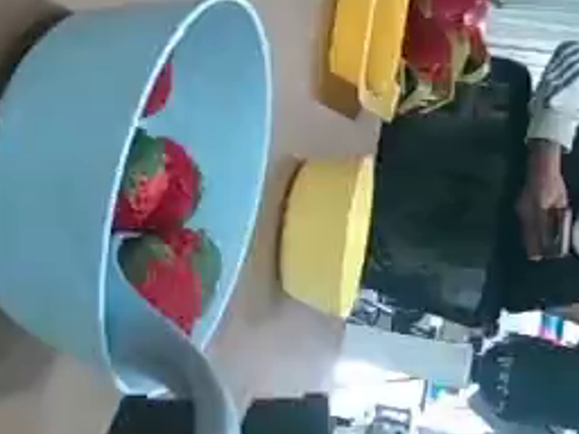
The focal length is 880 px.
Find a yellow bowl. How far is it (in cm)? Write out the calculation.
Location: (331, 197)
Opposite edges: (314, 308), (335, 160)
Size in pixels = √((335 − 314)² + (308 − 160)²) = 149 px
Actual size ≈ 10.2 cm
Distance from the camera = focal length × actual size ÷ size in pixels = 880 × 10.2 ÷ 149 = 60.2 cm
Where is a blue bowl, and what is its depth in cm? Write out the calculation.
Location: (64, 118)
Opposite edges: (79, 356), (160, 3)
Size in pixels = √((160 − 79)² + (356 − 3)²) = 362 px
Actual size ≈ 9.3 cm
Distance from the camera = focal length × actual size ÷ size in pixels = 880 × 9.3 ÷ 362 = 22.6 cm
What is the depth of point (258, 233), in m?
0.54
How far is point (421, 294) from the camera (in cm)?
155.5
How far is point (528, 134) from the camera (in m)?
1.53
